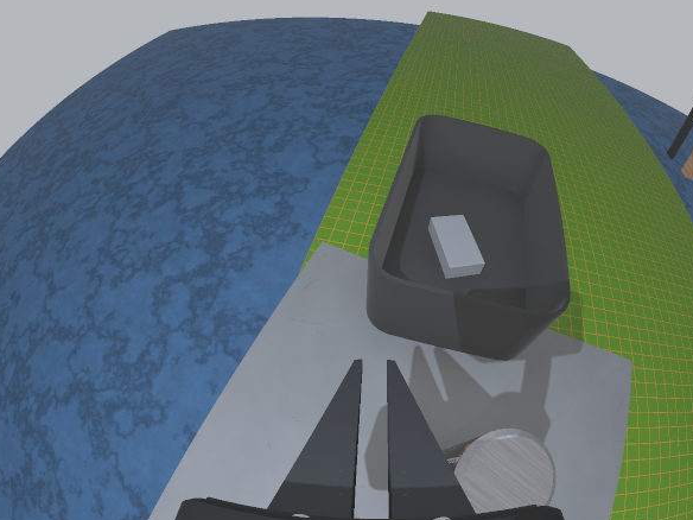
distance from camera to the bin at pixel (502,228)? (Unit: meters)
0.375

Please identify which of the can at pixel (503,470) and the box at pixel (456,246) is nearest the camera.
can

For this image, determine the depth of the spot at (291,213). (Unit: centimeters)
142.6

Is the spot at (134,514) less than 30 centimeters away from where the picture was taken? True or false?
False.

